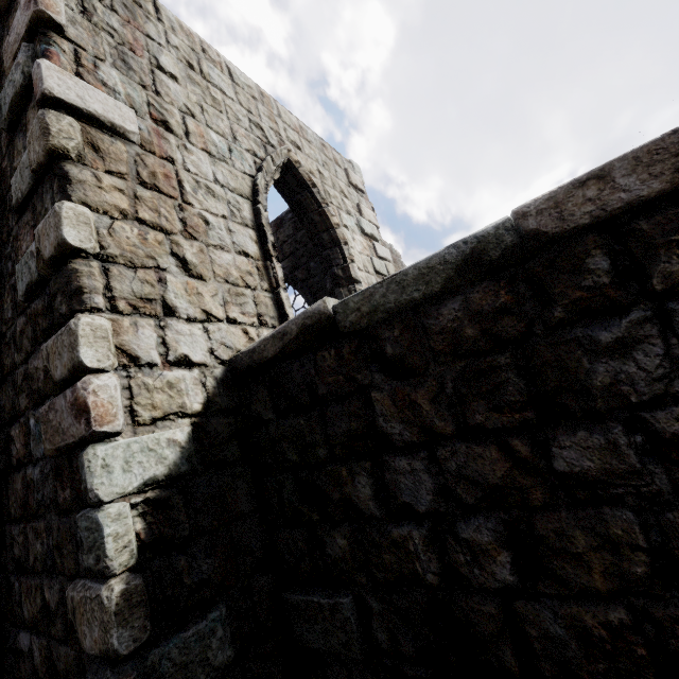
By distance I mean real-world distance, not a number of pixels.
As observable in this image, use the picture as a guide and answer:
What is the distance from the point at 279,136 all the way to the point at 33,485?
5.33 metres

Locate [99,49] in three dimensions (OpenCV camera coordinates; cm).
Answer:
(-221, -267, 312)

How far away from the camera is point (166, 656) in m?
1.97

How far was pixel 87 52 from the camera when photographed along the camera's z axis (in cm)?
300

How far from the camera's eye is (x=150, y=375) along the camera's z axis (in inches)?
97.5

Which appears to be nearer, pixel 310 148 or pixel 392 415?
pixel 392 415

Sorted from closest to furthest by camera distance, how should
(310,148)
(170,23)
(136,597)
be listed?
(136,597) < (170,23) < (310,148)

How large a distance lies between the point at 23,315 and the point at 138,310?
3.89ft

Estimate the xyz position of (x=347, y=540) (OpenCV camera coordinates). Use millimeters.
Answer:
(56, 1405, 2373)

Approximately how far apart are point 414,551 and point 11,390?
364cm

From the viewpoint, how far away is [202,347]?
9.54ft

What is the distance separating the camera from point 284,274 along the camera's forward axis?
868cm

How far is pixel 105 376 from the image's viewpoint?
220 centimetres

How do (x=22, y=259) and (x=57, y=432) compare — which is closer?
(x=57, y=432)

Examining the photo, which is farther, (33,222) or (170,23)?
(170,23)

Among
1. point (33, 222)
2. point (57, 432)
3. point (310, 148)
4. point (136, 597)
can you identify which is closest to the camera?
point (136, 597)

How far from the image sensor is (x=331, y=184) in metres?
6.39

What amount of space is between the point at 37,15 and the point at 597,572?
17.3 feet

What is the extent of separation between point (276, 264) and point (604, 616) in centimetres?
386

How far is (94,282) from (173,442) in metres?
1.26

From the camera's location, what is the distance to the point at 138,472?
2.18 metres

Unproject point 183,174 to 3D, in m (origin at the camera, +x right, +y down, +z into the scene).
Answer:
(-1.58, -1.66, 3.42)

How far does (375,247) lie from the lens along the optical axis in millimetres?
7004
